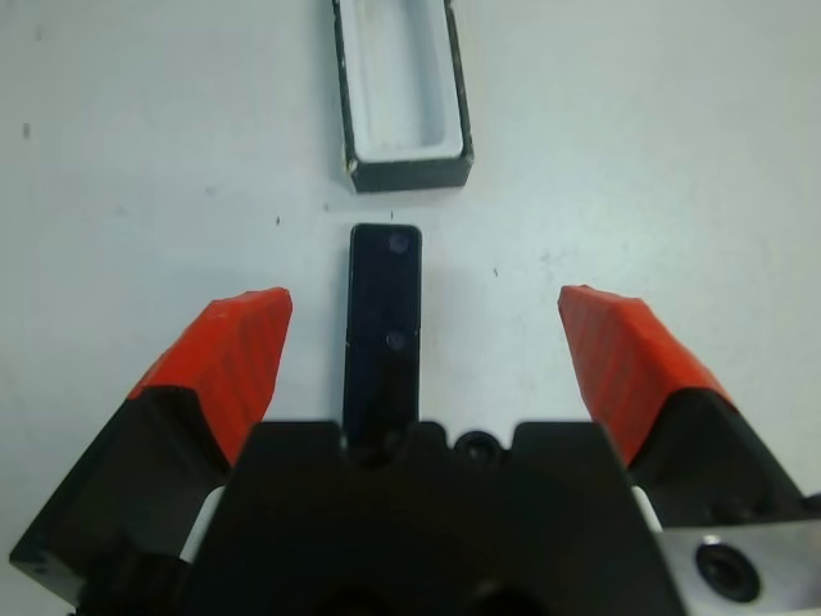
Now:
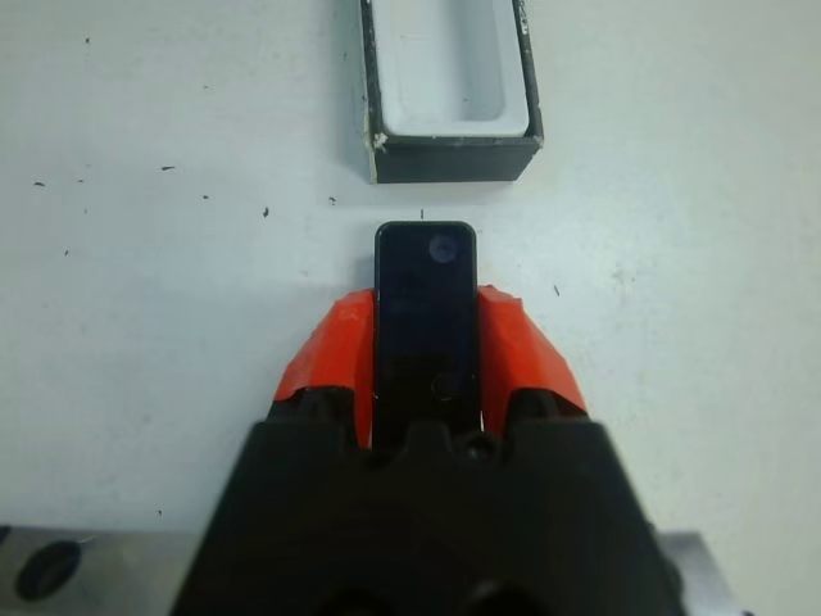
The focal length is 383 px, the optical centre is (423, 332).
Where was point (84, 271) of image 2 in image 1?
[155, 264]
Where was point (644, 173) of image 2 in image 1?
[569, 176]
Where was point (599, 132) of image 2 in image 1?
[532, 145]
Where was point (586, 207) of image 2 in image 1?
[520, 205]
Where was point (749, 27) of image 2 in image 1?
[673, 42]
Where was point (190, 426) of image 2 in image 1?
hidden
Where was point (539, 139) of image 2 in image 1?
[470, 158]
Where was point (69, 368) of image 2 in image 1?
[148, 331]
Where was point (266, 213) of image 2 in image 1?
[278, 220]
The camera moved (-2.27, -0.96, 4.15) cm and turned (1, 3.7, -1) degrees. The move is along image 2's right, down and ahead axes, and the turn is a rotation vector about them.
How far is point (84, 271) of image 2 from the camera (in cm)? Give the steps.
Match in image 1: (155, 264)
Lens distortion: small
Without the rotation = (155, 264) rotated by (-1, -3.7, 1) degrees = (119, 263)
Disparity in x = 119 - 84 = 35 px
Pixels from centre = 119 - 423 = -304 px
Depth = (focal length · move right - pixels from centre · move ahead) / disparity = (383 · (-2.27) - (-304) · 4.15) / 35 = (-869.41 - (-1261.6)) / 35 = 392.19 / 35 = 11.2 cm
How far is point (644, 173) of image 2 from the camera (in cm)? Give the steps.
Match in image 1: (569, 176)
Lens distortion: small
Without the rotation = (569, 176) rotated by (-1, -3.7, 1) degrees = (543, 189)
Disparity in x = 543 - 644 = -101 px
Pixels from centre = 543 - 423 = 120 px
Depth = (focal length · move right - pixels from centre · move ahead) / disparity = (383 · (-2.27) - 120 · 4.15) / (-101) = (-869.41 - 498) / (-101) = -1367.41 / (-101) = 13.5 cm
